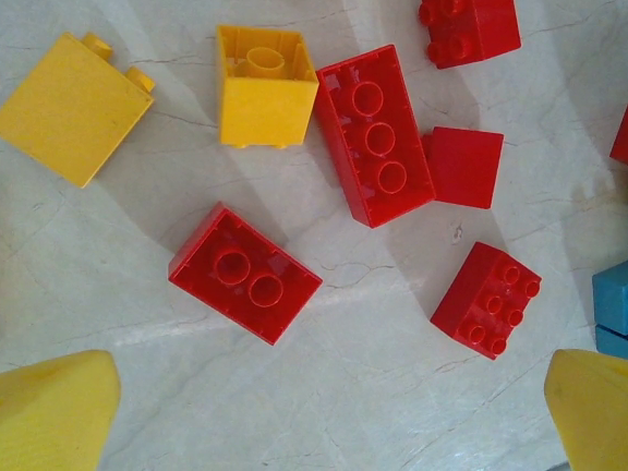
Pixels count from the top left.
What does the small red lego at (x=486, y=299) measure across?
[A] 0.04 m
[B] 0.08 m
Answer:
[A] 0.04 m
Along the viewing direction, how far away is the red two-stud lego at (x=245, y=272)?
[A] 0.10 m
[B] 0.16 m
Answer:
[B] 0.16 m
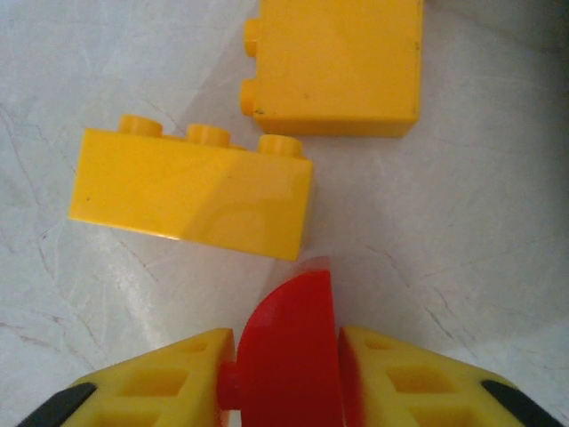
Along the viewing direction, how far away is the squarer yellow brick at (x=333, y=67)?
[A] 0.08 m
[B] 0.02 m
[C] 0.04 m
Answer:
[A] 0.08 m
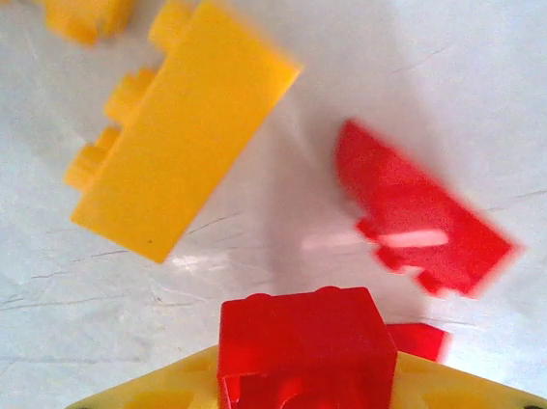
Along the viewing direction, how far away is the red brick at (x=307, y=364)?
[A] 0.11 m
[B] 0.07 m
Answer:
[B] 0.07 m
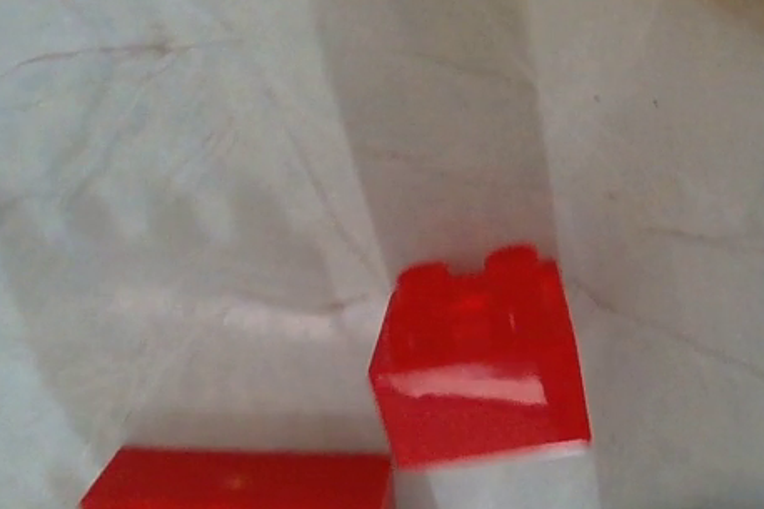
Along the viewing direction, how far away is the small red brick?
[A] 0.05 m
[B] 0.10 m
Answer:
[B] 0.10 m
